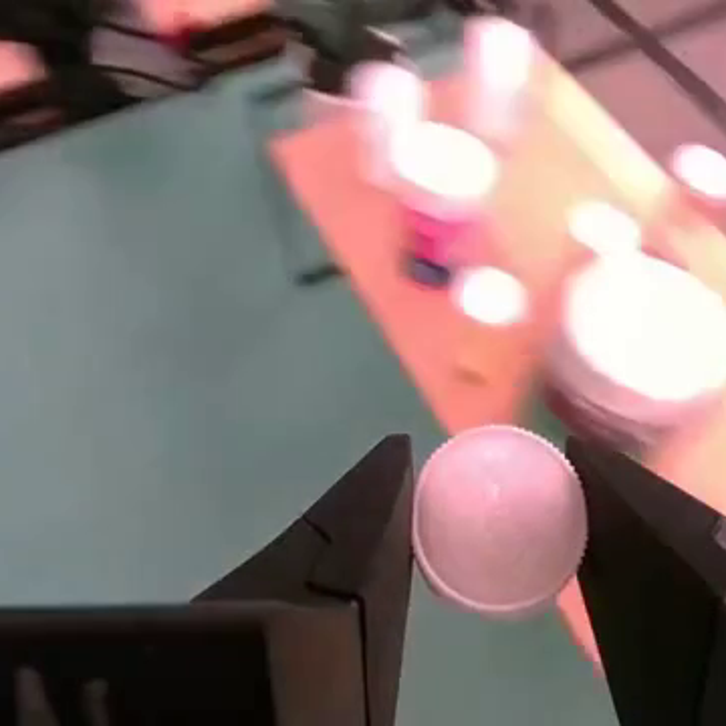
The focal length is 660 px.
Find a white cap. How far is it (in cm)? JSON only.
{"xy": [497, 519], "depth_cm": 9.5}
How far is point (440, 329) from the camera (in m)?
0.334
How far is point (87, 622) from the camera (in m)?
0.034
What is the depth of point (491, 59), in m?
0.363
